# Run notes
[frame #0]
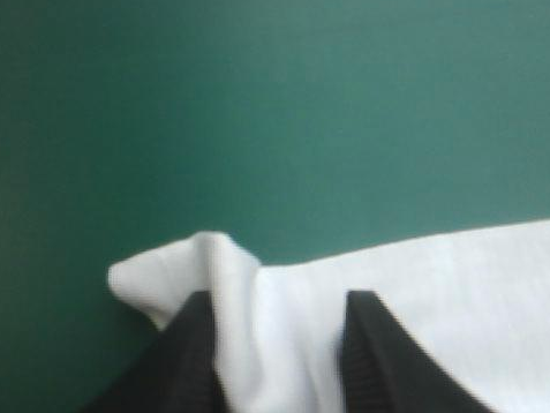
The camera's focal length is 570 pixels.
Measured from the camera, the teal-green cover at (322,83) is 5.8 inches away.
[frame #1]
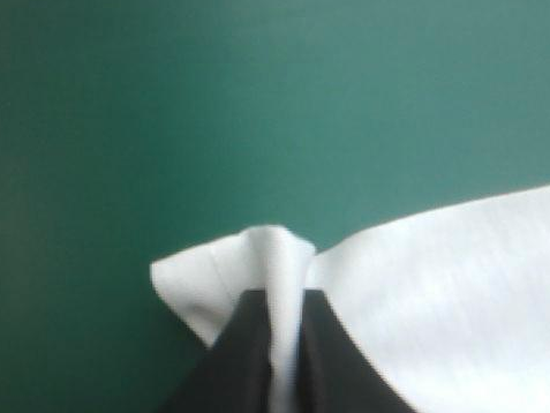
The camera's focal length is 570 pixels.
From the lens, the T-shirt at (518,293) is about 4.8 inches away.
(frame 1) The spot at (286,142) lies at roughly 5.8 inches from the camera.
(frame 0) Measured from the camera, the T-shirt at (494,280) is 5.3 inches away.
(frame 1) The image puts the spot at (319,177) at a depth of 5.7 inches.
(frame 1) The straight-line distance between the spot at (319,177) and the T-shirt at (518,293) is 2.1 inches.
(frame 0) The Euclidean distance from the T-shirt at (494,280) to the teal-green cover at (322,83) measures 2.5 inches.
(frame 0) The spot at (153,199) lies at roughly 5.5 inches from the camera.
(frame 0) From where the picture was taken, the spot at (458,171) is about 5.4 inches away.
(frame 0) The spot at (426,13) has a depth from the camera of 6.1 inches.
